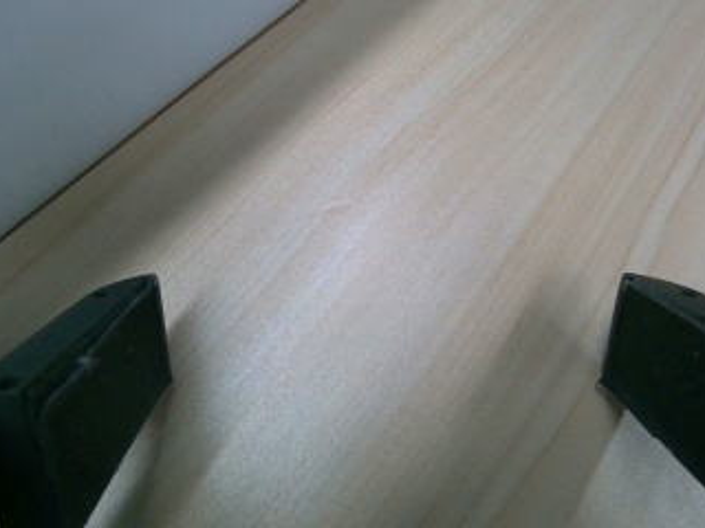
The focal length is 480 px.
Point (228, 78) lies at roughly 129 millimeters from the camera.
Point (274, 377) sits 97 millimeters from the camera.
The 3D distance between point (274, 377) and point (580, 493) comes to 62 millimeters.
